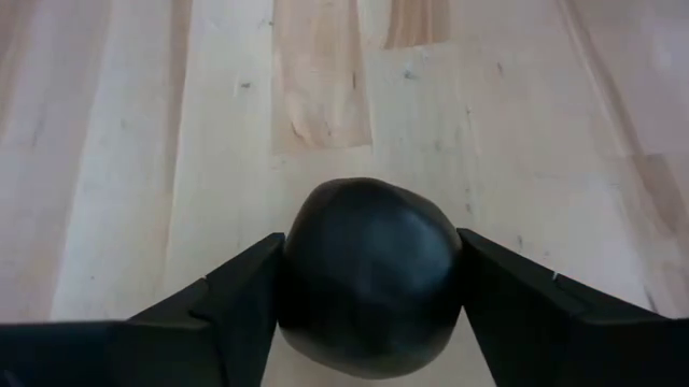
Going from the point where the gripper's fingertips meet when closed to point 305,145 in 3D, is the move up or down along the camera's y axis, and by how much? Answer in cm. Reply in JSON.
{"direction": "up", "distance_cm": 3.9}

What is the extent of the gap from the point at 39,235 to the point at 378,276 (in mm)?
154

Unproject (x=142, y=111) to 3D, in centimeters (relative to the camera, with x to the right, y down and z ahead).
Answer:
(-9.5, -3.9, 16.6)

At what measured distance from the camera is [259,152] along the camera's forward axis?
15.3 centimetres

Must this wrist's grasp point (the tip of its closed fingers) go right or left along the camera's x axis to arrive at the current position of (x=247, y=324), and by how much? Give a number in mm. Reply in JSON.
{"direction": "left", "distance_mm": 30}

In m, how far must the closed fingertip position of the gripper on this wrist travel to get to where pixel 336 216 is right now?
0.025

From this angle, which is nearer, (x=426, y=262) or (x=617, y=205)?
(x=426, y=262)

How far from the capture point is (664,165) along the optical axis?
133 mm

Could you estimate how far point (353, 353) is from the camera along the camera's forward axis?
8.8 cm

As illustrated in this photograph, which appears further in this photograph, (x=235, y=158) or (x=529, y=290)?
(x=235, y=158)

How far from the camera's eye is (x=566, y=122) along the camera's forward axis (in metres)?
0.142

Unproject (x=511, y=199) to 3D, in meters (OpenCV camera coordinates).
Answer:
(0.065, 0.003, 0.134)

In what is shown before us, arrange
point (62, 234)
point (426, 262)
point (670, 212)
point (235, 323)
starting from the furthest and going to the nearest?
point (62, 234)
point (670, 212)
point (426, 262)
point (235, 323)

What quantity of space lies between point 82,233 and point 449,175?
156 mm

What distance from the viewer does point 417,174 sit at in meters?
0.142

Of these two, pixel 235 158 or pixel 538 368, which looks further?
pixel 235 158

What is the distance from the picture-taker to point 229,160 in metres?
0.153

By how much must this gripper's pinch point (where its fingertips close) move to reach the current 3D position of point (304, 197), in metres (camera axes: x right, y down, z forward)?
(-0.026, -0.016, 0.034)

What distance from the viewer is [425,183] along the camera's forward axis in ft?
0.460

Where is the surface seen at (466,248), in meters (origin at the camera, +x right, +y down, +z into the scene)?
(0.035, 0.016, 0.098)

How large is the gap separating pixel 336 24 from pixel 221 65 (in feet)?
0.196

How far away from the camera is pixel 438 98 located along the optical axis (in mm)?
152

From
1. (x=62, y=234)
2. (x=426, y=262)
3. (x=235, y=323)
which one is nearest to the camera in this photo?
(x=235, y=323)

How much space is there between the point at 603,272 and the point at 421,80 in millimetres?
103

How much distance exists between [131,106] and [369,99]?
114 millimetres

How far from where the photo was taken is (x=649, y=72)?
0.146 m

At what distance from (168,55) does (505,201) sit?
17.3 cm
